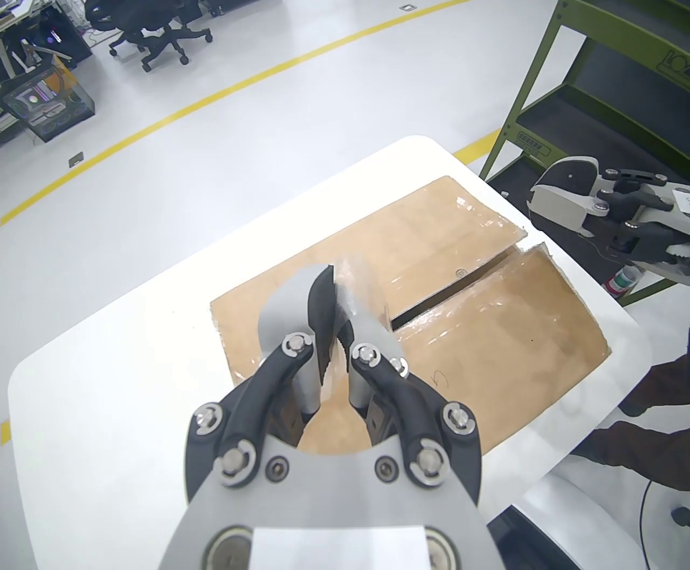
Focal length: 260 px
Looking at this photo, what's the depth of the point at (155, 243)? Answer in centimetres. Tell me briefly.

The point at (155, 243) appears at a camera distance of 126.6 cm.

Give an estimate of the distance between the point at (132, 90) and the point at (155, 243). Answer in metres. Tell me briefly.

Between the point at (132, 90) and the point at (155, 243), the distance is 1.600 m.

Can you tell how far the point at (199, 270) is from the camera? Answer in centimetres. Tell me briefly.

Relative to the camera, the point at (199, 270) sits at a depth of 47.8 cm.

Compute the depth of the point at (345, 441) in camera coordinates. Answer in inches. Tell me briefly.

The point at (345, 441) is at a depth of 8.3 in.

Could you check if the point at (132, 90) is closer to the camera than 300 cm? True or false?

True.

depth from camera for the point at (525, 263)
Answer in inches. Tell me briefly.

In camera coordinates, the point at (525, 263) has a depth of 9.7 in.

